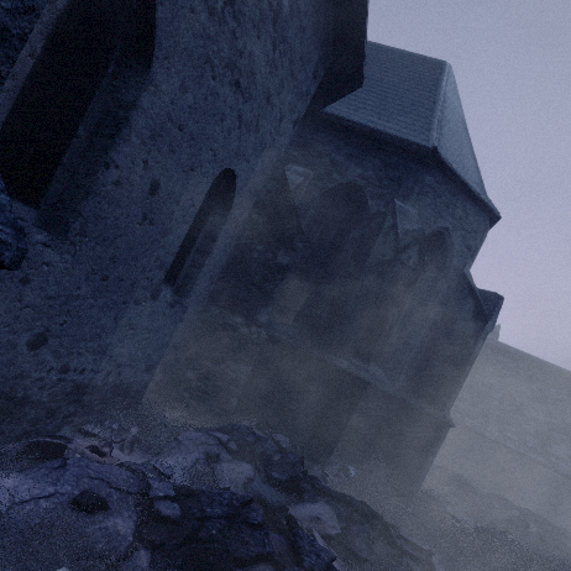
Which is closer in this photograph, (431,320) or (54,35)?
(54,35)

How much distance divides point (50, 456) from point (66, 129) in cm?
296

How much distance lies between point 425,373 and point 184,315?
6.41 meters

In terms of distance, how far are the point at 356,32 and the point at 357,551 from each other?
7475mm

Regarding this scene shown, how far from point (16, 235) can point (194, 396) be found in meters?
6.33

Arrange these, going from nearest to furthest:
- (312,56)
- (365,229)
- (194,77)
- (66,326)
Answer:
(66,326), (194,77), (312,56), (365,229)

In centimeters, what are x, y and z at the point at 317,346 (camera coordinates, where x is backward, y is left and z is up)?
(-903, -69, -142)

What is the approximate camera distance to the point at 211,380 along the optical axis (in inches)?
267

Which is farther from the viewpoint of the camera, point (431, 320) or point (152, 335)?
point (431, 320)

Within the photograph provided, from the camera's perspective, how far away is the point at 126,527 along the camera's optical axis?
266cm

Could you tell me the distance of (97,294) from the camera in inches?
156

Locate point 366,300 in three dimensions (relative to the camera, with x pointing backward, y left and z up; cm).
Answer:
(-810, -158, -34)

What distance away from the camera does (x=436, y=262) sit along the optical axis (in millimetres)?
10414

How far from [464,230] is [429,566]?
7452mm

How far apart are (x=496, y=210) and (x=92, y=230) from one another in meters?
10.4

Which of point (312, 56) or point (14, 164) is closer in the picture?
point (14, 164)

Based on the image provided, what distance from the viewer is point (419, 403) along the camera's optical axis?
9.60 metres

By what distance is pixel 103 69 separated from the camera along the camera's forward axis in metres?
3.29

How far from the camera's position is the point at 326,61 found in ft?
25.0

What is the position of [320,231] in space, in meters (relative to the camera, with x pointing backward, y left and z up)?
(-9.90, -0.81, 1.26)

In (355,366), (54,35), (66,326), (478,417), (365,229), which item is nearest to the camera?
(54,35)

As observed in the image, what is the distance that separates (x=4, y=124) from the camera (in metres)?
2.65

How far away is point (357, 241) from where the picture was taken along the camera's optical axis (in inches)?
374
